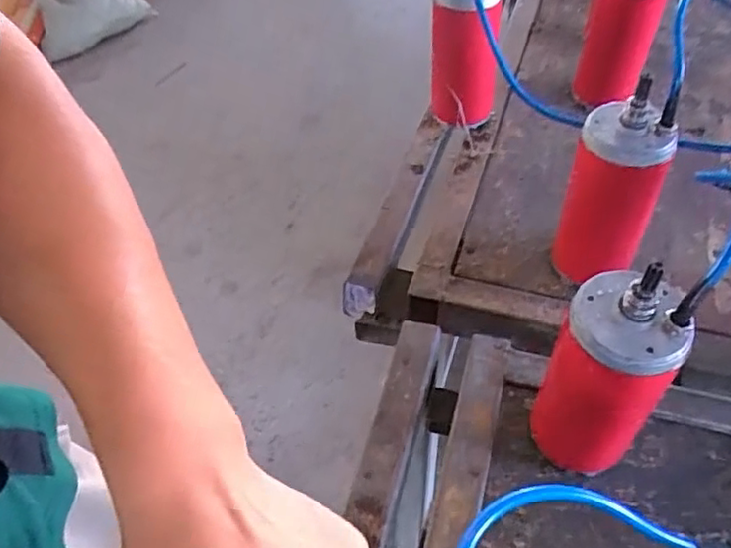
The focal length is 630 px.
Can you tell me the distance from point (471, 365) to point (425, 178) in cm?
26.3

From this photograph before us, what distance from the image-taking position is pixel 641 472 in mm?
499

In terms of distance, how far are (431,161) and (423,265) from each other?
16.3 cm

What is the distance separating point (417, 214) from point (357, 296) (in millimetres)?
130

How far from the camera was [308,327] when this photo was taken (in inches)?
61.34

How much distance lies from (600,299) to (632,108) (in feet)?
0.601

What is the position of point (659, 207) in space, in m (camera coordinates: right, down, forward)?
(0.320, -0.073, 0.682)

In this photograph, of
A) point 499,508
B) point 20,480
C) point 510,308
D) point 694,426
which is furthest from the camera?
point 510,308

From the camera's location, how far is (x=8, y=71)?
11.96 inches

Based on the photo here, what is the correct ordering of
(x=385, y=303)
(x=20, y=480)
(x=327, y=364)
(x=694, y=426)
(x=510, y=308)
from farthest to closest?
(x=327, y=364) > (x=385, y=303) > (x=510, y=308) > (x=694, y=426) > (x=20, y=480)

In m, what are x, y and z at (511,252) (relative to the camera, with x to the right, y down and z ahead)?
(0.151, -0.022, 0.649)

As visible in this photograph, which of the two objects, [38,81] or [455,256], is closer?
[38,81]

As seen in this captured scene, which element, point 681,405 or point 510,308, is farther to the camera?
point 510,308

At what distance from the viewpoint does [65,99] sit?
317mm

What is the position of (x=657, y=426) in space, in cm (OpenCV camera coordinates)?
(24.0, 12.6, 51.5)

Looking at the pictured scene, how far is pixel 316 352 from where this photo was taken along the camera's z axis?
4.990 ft

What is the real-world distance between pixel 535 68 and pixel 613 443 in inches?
22.85

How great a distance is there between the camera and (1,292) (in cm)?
29.6

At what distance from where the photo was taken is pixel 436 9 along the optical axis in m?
0.707

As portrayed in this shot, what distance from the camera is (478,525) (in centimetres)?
30.1

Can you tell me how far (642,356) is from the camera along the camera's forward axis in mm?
374

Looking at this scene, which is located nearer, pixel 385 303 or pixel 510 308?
pixel 510 308

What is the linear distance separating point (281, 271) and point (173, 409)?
139.5cm
